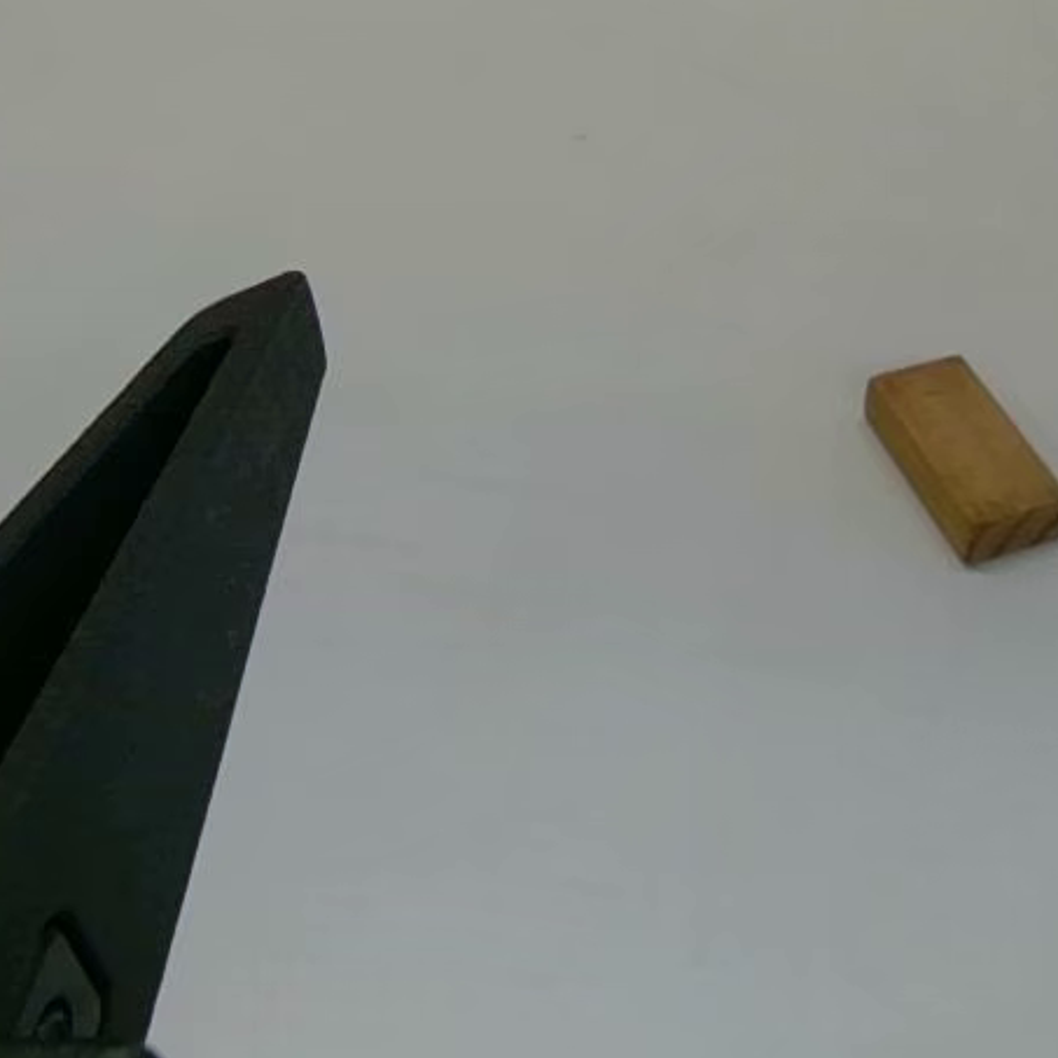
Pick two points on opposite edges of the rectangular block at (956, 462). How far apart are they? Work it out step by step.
True size ≈ 3.0 cm
Edges: (916, 490), (1013, 425)
Apparent size = √((1013 − 916)² + (490 − 425)²) = 117 px
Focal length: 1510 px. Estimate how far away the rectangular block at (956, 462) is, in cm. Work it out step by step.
Depth = focal length × true size ÷ apparent size = 1510 × 3.0 ÷ 117 = 38.7 cm
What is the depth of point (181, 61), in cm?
53.6
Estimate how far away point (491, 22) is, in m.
0.57
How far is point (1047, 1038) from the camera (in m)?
0.27
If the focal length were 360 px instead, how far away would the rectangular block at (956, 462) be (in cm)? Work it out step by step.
Depth = focal length × true size ÷ apparent size = 360 × 3.0 ÷ 117 = 9.2 cm
